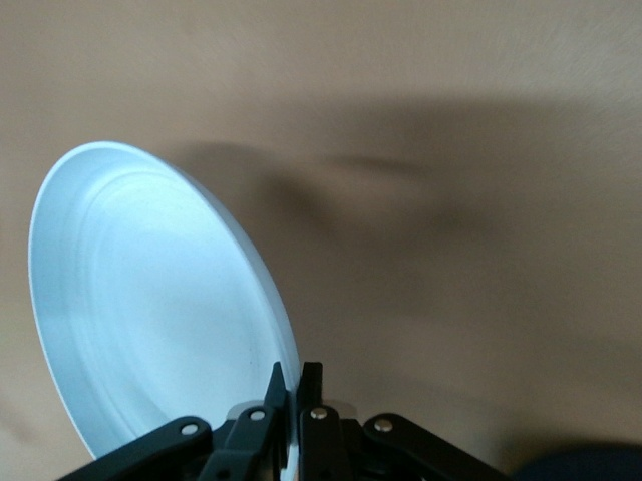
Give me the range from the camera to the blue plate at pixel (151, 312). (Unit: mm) I'd estimate 210 millimeters.
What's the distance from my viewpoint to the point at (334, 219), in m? 0.241 meters.
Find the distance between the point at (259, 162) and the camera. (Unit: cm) Roughly 25.2 centimeters from the viewpoint.
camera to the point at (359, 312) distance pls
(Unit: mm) 253 millimeters or so.
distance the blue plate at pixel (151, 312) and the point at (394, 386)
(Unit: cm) Straight line: 16.0 centimeters.
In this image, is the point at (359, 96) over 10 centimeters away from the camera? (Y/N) Y
